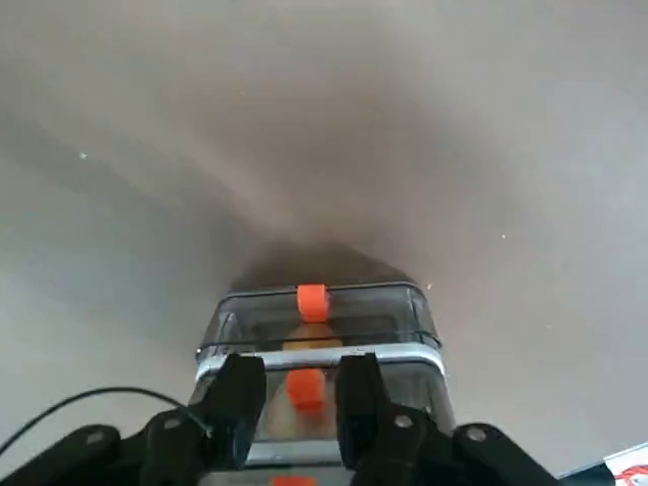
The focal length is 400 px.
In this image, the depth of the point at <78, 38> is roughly 17.2 cm.
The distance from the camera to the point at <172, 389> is 30.7 cm.
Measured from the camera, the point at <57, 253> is 23.8 cm away.
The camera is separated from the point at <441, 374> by 19.2 cm.
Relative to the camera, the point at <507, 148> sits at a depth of 19.0 cm.
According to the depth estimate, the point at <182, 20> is 16.6 cm from the camera.
